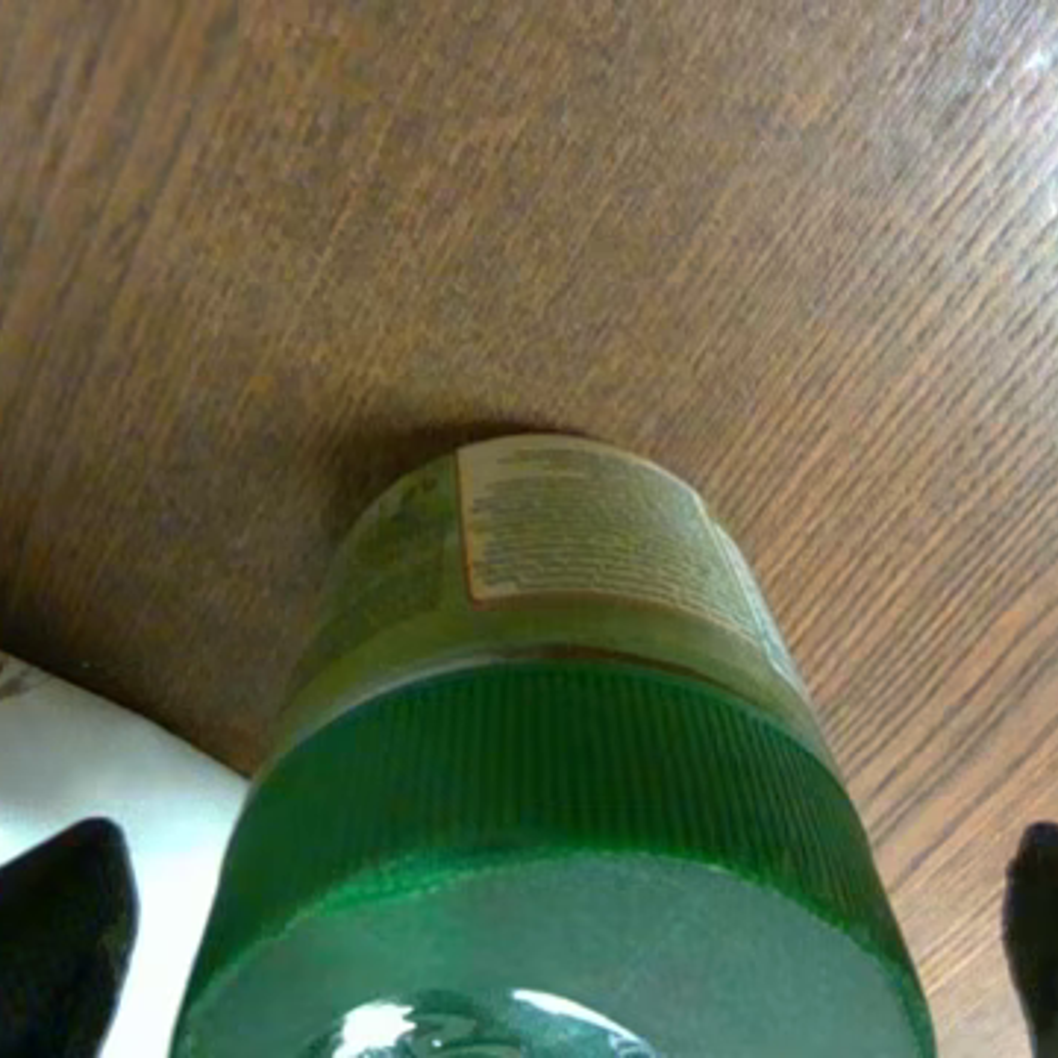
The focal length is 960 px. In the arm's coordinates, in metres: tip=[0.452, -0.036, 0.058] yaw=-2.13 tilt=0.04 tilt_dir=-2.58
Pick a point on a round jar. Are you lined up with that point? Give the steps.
Round jar: at (574, 545)
Spot straight below the gripper: (556, 875)
Gap right in the image ≈ 0.003 m
Gap up in the image ≈ 0.023 m
Image right, in the arm's axes = (cos(yaw), sin(yaw)) = (cos(-2.13), sin(-2.13)) = (-0.531, -0.848)
Image up, in the arm's axes = (-sin(yaw), cos(yaw)) = (0.848, -0.531)
Move = gap right · image right + gap up · image up = 0.003 · (-0.531, -0.848) + 0.023 · (0.848, -0.531) = (0.018, -0.015) m
Target = tip + move = (0.452, -0.036) + (0.018, -0.015) = (0.470, -0.051) m
Distance to move = √(0.018² + (-0.015)²) = 0.023 m
Lined up (within 0.02 m)? 0.023 ≥ 0.02, so no
